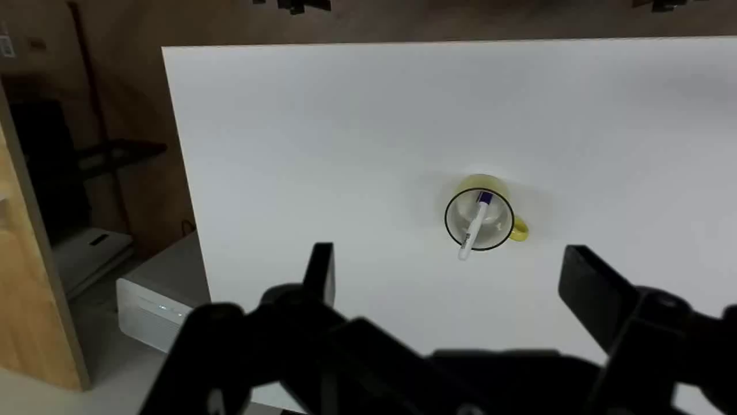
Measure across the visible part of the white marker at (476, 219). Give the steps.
True size ≈ 11.1 cm
Edges: (462, 260), (486, 192)
Size in the image = √((486 - 462)² + (260 - 192)²) = 72 px
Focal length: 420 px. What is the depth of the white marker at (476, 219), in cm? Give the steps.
Depth = focal length × true size / size in the image = 420 × 11.1 / 72 = 64.8 cm
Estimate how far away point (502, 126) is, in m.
0.626
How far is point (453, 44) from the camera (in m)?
0.602
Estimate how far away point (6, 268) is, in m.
1.169
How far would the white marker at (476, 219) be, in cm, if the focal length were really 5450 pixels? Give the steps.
Depth = focal length × true size / size in the image = 5450 × 11.1 / 72 = 840.2 cm
